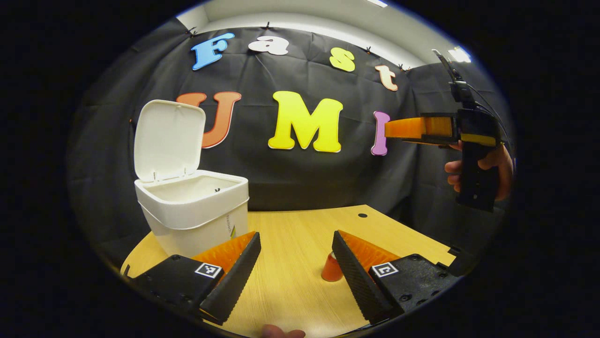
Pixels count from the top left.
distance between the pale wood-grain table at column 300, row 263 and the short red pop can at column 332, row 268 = 11.9 cm
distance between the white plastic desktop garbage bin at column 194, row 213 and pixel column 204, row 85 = 66.1 cm
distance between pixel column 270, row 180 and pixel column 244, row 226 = 36.0 cm
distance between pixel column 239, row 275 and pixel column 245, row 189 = 22.5 cm
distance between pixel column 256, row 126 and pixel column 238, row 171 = 22.4 cm
